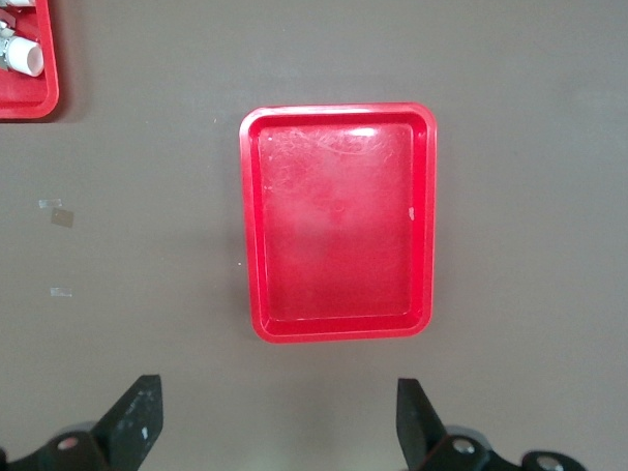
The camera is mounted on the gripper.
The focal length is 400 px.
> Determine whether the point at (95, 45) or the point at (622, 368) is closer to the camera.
the point at (95, 45)
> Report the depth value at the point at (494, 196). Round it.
23 inches
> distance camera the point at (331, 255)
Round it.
23 inches
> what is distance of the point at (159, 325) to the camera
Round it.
24 inches
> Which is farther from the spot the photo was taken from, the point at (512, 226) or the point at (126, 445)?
the point at (512, 226)
